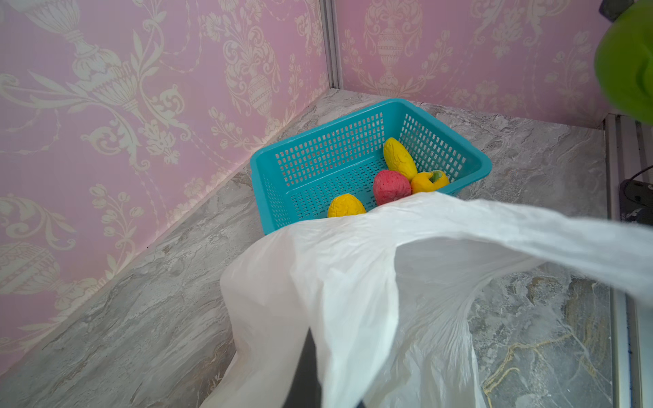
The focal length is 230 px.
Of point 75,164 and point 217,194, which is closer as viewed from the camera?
point 75,164

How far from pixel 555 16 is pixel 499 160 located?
0.294 m

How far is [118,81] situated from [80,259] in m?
0.314

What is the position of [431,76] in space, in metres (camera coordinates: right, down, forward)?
(0.315, -0.340, 0.675)

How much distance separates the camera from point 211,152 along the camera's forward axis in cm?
56.8

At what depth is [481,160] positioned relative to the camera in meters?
0.346

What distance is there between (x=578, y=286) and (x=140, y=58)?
76.6 cm

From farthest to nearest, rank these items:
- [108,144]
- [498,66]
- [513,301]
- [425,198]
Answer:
1. [498,66]
2. [108,144]
3. [513,301]
4. [425,198]

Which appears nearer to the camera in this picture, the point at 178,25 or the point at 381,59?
the point at 178,25

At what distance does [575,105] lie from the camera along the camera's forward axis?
1.763 ft

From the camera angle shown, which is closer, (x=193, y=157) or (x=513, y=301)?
(x=513, y=301)

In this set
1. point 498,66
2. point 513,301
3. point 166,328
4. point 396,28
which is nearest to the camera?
point 513,301

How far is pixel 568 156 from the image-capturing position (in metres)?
0.460

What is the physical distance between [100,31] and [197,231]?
34.9 cm

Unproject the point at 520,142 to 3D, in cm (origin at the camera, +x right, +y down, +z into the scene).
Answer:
(43.4, -12.0, 50.7)

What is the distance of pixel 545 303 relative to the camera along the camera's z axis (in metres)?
0.313

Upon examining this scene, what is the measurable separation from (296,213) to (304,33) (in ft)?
1.732

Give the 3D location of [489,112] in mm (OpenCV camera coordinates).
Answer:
(424, -210, 588)

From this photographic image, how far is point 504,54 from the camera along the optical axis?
1.816 ft

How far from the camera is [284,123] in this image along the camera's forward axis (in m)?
0.732

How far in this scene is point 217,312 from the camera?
381 millimetres

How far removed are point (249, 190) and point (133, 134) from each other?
237 millimetres

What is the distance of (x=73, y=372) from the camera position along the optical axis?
0.360 m
